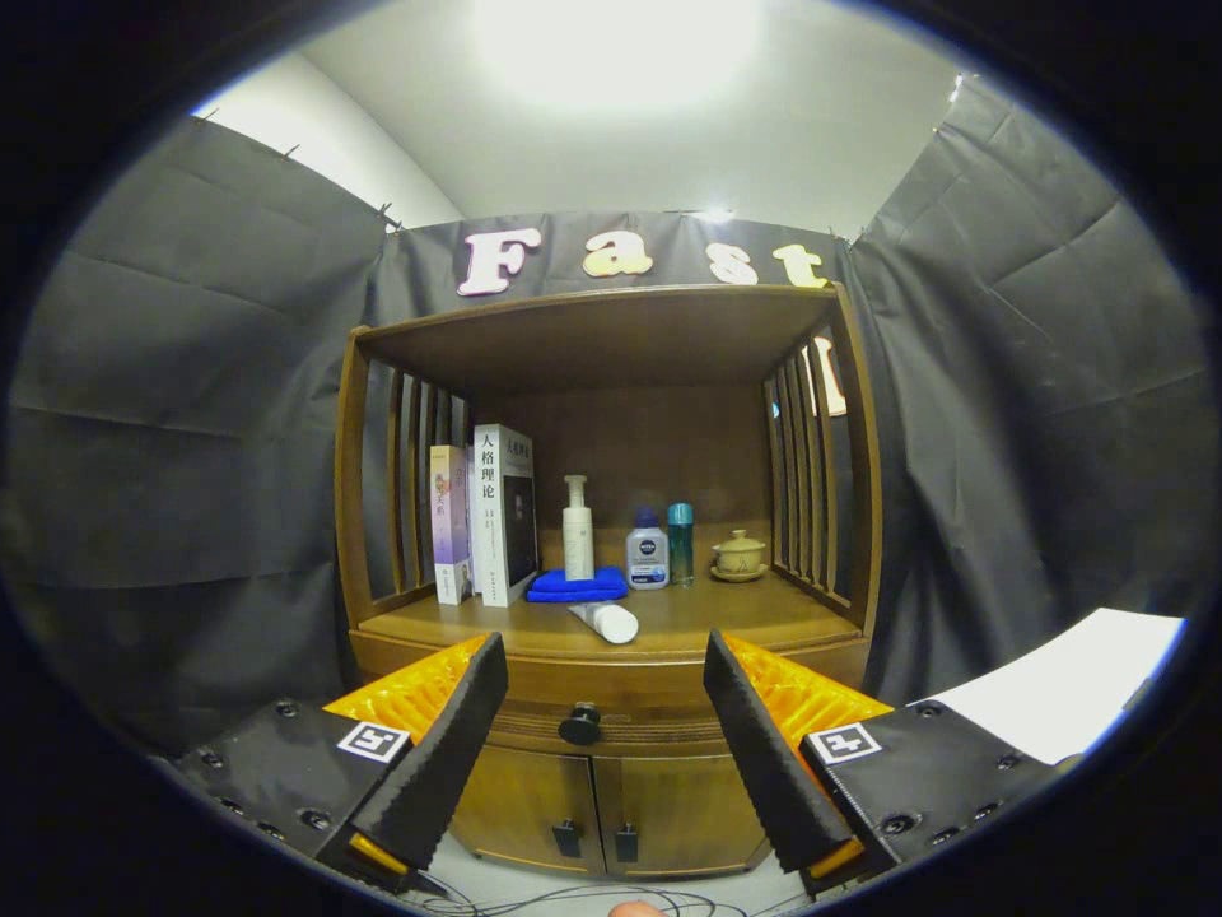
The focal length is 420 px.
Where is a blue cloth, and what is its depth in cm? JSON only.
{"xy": [553, 587], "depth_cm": 53.0}
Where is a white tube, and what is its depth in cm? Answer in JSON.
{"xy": [603, 615], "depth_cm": 37.5}
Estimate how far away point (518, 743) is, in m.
0.33
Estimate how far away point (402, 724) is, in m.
0.07
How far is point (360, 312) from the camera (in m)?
1.08
